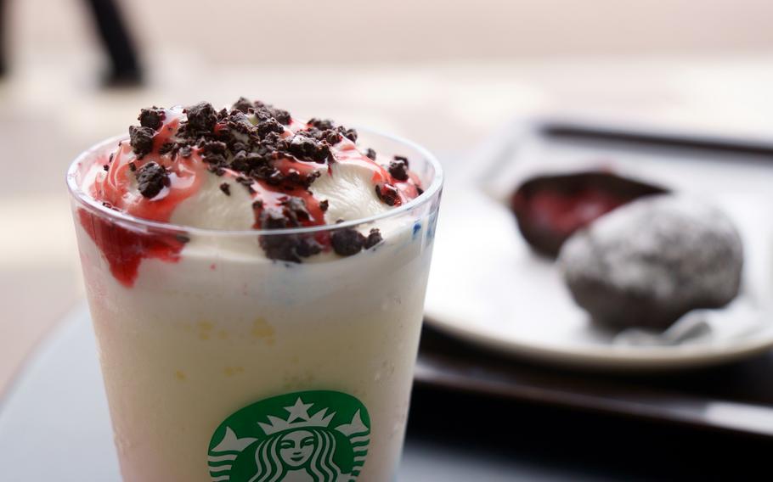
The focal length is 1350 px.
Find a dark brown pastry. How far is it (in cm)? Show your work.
Location: (653, 263)
Opposite edges: (565, 278), (741, 248)
Span in pixels = √((741 - 565)² + (278 - 248)²) = 179 px
Real span ≈ 7.4 cm
Distance from the camera = focal length × real span / span in pixels = 1350 × 7.4 / 179 = 55.8 cm
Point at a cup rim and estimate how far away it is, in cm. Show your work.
Location: (285, 231)
Opposite edges: (76, 200), (438, 193)
Span in pixels = √((438 - 76)² + (200 - 193)²) = 362 px
Real span ≈ 9.4 cm
Distance from the camera = focal length × real span / span in pixels = 1350 × 9.4 / 362 = 35.1 cm
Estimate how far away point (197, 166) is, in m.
0.350
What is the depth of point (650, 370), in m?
0.475
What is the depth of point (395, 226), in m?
0.349
